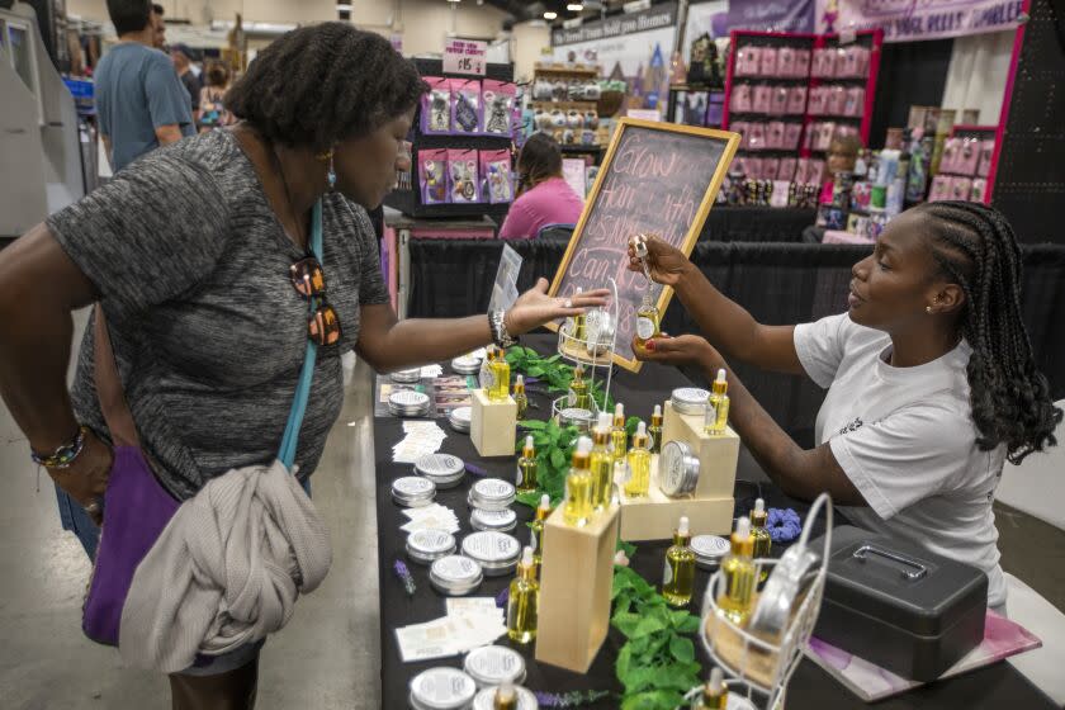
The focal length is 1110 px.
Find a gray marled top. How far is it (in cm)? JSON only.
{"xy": [212, 308], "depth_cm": 154.2}
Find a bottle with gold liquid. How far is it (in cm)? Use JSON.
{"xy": [738, 576], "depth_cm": 123.3}
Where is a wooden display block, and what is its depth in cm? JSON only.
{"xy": [576, 590], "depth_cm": 144.4}
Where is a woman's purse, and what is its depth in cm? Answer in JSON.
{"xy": [142, 486], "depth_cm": 156.7}
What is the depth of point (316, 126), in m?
1.58
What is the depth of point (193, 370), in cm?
158.2
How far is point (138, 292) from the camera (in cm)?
147.6
